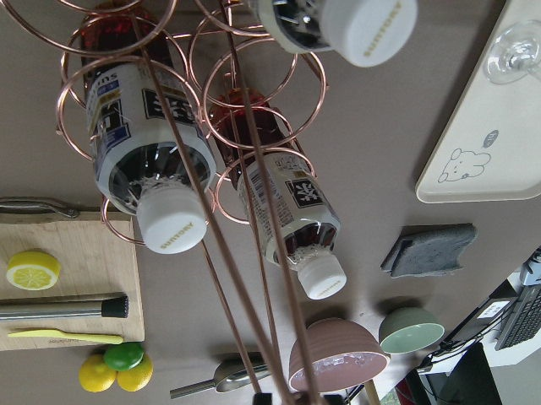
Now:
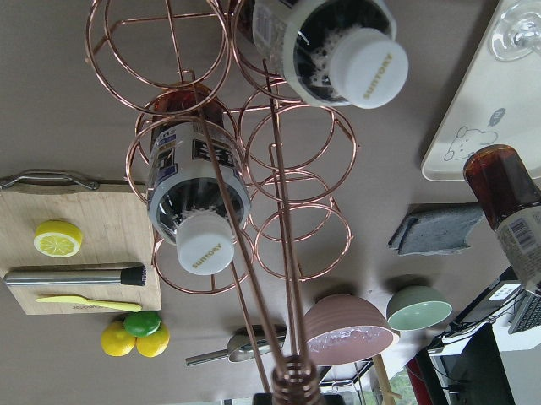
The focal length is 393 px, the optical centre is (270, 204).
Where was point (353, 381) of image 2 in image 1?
[344, 403]
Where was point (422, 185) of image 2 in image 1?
[416, 207]
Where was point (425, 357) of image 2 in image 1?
[415, 377]
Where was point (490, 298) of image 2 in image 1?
[479, 316]
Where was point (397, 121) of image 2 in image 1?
[392, 143]
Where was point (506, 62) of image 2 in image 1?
[501, 84]
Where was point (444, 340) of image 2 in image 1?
[432, 359]
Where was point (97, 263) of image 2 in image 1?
[76, 295]
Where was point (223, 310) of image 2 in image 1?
[210, 337]
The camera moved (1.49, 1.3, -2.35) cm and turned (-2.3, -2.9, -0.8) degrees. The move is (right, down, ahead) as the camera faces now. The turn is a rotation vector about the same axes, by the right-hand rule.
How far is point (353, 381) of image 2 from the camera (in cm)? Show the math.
In image 1: (344, 403)
Lens distortion: small
Corrected for the turn = (344, 403) rotated by (2.3, 2.9, 0.8) degrees = (361, 387)
Disparity in x = 361 - 353 = 8 px, too small to triangulate
Estimated depth ≈ 125.5 cm
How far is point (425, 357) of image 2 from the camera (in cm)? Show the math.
In image 1: (415, 377)
Lens distortion: small
Corrected for the turn = (415, 377) rotated by (2.3, 2.9, 0.8) degrees = (433, 364)
Disparity in x = 433 - 425 = 8 px, too small to triangulate
Estimated depth ≈ 117.2 cm
